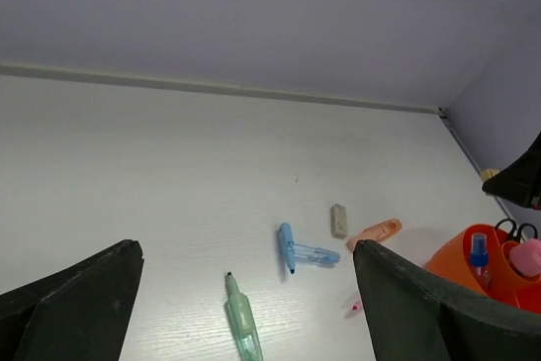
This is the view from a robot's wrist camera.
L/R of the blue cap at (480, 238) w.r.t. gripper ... Right
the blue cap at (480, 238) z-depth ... 49 centimetres
